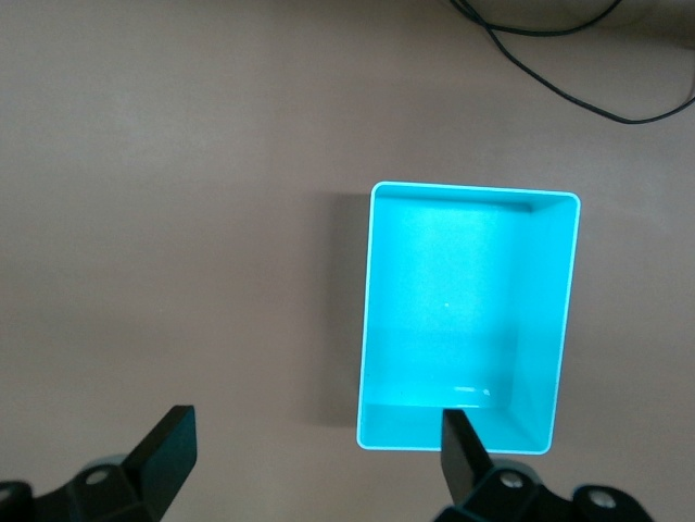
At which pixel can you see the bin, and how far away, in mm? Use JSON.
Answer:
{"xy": [543, 327], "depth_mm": 528}

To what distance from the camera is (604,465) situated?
632 mm

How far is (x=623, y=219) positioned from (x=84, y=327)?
2.533 ft

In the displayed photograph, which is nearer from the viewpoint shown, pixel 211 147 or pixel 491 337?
pixel 211 147

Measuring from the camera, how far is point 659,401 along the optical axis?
62.2 cm

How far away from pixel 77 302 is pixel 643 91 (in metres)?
0.83

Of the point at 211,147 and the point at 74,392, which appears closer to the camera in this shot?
the point at 211,147

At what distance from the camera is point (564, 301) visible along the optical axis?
0.48m

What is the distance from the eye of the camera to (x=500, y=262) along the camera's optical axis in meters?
0.59

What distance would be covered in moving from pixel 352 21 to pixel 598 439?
0.69 m

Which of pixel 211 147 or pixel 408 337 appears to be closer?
pixel 211 147

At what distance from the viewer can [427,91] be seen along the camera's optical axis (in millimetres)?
557

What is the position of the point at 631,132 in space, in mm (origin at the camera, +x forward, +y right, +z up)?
(571, 387, 179)

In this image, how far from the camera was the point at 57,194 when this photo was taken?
55.8 centimetres

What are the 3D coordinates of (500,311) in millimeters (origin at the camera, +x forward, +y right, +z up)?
(594, 213, -69)

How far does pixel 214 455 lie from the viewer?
0.61 m

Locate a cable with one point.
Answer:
[556,89]

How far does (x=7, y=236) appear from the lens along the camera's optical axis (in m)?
0.56

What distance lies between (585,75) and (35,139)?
0.74 metres
